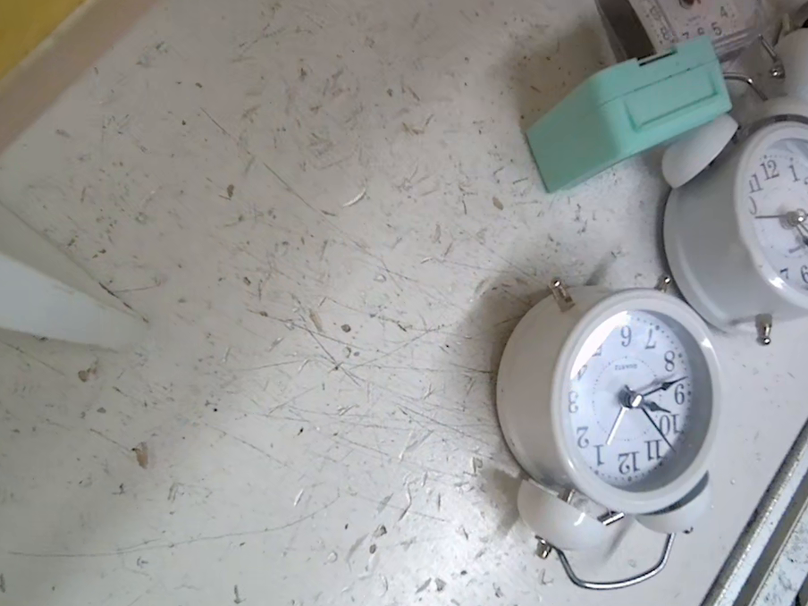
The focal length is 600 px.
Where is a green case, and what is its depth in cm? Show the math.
Location: (639, 103)
Edge pixels: (607, 68), (645, 150)
Span in the image = sqrt((645 - 607)^2 + (150 - 68)^2) = 90 px
Physical span: about 3.1 cm
Depth = focal length * physical span / span in the image = 600 * 3.1 / 90 = 20.7 cm
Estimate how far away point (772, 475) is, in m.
0.302
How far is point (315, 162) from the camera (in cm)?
23.9
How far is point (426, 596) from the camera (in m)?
0.241
